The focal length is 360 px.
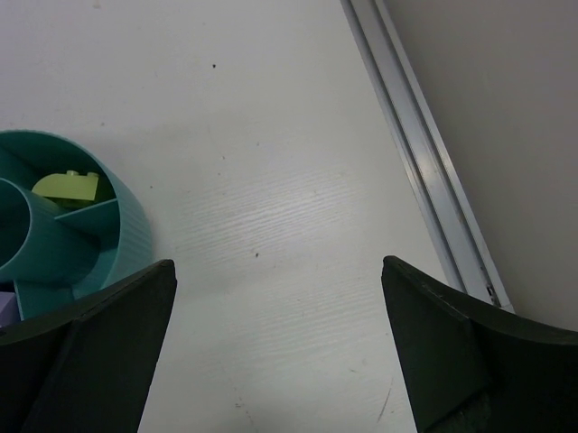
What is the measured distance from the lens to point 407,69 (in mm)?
417

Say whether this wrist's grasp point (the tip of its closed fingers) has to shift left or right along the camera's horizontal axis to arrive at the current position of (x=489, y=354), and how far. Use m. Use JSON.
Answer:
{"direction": "right", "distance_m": 0.044}

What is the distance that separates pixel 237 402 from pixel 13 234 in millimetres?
221

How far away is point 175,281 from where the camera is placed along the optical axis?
151mm

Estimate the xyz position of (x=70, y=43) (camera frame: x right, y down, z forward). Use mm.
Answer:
(-230, -183, 368)

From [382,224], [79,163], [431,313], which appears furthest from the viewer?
[382,224]

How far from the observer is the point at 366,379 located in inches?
12.52

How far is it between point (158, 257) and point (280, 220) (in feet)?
0.386

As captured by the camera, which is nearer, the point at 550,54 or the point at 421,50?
the point at 550,54

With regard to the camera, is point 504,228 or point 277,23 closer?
point 504,228

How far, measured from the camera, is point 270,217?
0.344 m

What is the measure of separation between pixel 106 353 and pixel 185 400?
0.796ft

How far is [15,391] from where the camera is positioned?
6.3 cm

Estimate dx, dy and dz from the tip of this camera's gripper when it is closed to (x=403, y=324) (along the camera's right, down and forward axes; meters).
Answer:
(0.043, 0.017, -0.028)

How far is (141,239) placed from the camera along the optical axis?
0.271 m

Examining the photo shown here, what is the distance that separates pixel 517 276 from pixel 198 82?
0.382m

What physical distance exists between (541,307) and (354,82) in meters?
0.295

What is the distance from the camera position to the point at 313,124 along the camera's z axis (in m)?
0.372

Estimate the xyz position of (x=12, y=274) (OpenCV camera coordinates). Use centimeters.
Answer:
(-16.7, 3.3, 21.2)

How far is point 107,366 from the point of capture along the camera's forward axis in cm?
9.3

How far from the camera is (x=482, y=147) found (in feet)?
1.206

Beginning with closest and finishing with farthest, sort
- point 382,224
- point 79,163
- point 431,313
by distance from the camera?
point 431,313 < point 79,163 < point 382,224

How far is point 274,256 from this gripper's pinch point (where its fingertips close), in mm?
188

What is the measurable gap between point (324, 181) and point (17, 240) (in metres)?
0.261

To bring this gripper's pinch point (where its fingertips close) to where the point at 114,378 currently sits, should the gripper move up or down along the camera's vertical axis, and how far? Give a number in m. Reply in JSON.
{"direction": "down", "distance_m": 0.025}

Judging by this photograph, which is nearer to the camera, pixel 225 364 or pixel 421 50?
pixel 225 364

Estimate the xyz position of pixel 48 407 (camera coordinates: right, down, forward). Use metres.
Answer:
(-0.049, 0.038, 0.071)
